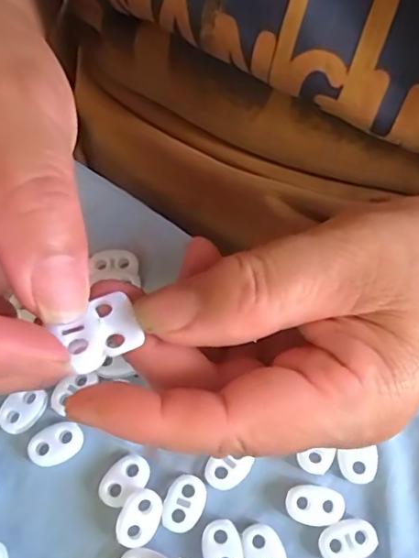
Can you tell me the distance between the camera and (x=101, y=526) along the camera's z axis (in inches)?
7.45

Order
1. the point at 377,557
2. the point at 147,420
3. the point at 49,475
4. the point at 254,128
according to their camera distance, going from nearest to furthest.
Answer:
the point at 147,420, the point at 377,557, the point at 49,475, the point at 254,128

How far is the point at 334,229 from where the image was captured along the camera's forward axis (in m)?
0.14

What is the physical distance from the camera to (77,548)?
0.19 metres

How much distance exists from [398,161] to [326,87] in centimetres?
4.6

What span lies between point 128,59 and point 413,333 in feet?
0.59

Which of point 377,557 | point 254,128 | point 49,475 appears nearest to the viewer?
point 377,557

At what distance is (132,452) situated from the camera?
0.660 feet

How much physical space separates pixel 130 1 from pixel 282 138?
74 mm

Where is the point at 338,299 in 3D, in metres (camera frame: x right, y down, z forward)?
(0.033, 0.006, 0.134)

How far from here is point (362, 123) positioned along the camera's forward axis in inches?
7.88

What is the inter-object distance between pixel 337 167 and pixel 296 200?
0.071 ft

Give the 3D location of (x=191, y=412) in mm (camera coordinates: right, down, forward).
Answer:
(-4, 33, 122)

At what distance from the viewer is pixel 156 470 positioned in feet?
0.65

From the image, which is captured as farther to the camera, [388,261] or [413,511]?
[413,511]

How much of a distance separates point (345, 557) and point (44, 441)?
12.7cm

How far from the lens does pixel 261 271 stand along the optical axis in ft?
0.44

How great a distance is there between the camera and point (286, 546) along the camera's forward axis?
7.21 inches

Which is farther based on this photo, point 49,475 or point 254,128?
point 254,128

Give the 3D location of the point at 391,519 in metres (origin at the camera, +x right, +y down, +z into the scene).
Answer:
(0.071, 0.093, 0.185)

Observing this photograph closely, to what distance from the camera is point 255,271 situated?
13.4 centimetres

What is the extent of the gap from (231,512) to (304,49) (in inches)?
6.64
